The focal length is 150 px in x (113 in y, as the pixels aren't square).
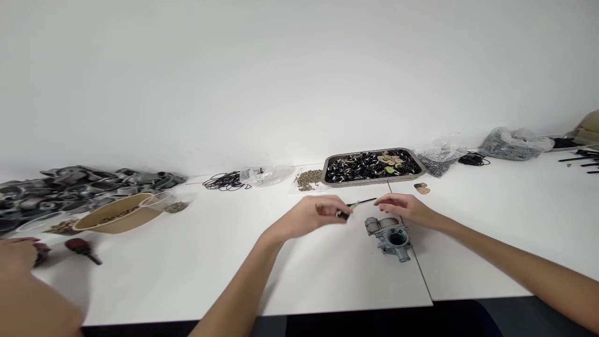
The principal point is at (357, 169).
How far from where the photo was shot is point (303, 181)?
20.16 inches

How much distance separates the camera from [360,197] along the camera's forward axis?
0.40 metres

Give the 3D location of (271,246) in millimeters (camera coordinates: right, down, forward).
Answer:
(-121, 144, 210)

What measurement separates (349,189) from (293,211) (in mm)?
232

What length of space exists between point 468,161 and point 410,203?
358 mm

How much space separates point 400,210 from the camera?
11.02 inches

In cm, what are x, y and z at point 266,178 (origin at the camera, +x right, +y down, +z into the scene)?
(-31.3, 4.4, 51.4)

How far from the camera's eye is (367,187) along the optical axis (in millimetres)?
453

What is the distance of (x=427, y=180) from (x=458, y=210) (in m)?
0.13

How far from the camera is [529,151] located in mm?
440

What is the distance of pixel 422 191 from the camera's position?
41.6cm

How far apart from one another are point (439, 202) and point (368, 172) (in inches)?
8.42

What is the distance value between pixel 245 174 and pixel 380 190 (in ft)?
1.53

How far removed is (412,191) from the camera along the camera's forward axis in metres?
0.42

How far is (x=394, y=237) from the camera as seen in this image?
10.31 inches

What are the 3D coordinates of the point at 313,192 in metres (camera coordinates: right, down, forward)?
(-0.132, 0.096, 0.448)

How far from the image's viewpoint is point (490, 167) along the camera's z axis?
484mm

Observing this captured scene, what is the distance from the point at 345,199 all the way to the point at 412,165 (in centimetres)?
25.1
